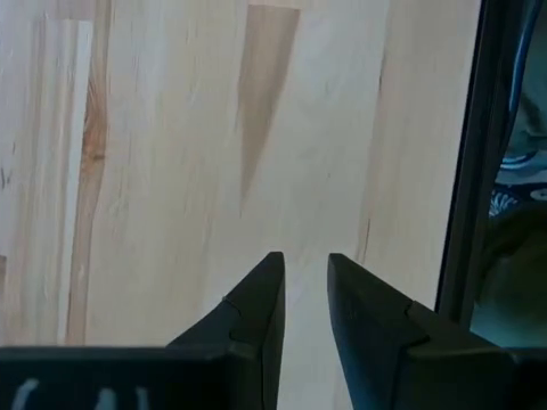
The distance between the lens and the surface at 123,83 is 0.227m.
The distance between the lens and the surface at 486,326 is 0.496m.
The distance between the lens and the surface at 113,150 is 0.229m.
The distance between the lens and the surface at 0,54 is 0.232m.
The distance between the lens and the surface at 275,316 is 0.071m.
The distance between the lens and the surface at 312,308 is 0.225m.
